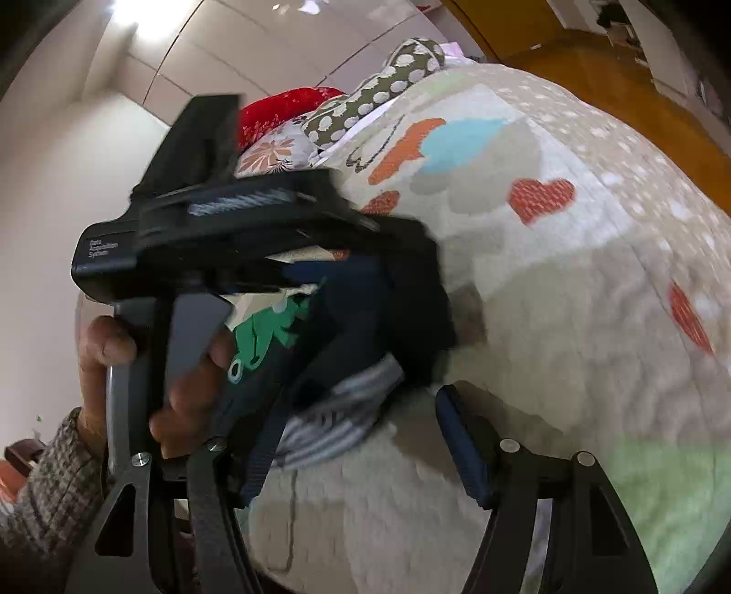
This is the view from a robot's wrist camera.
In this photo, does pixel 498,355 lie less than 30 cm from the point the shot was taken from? Yes
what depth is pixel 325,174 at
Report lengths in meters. About 0.084 m.
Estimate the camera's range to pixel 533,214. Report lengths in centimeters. 12.9 cm from the camera.
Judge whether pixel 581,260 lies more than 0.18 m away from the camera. No
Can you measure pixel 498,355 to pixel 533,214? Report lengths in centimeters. Looks like 8.5 cm.
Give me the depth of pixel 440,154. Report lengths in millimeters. Its depth is about 224 mm.
